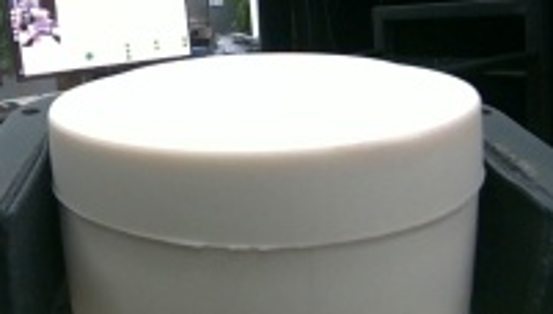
<question>What's the camera depth reading for the point at (524, 252)? Tell me briefly.</question>
<answer>82 millimeters from the camera.</answer>
<question>How far from the camera would you say the jar located at (268, 174) is? Tell me briefly.</question>
<answer>Somewhere near 62 millimeters.</answer>
<question>What's the z-distance of the point at (108, 20) from the camera? Answer in a sentence.</question>
<answer>The point at (108, 20) sits about 1812 millimeters away.</answer>
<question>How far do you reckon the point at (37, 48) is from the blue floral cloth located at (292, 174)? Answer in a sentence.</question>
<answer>I can't answer that: there isn't a blue floral cloth in the photo.</answer>
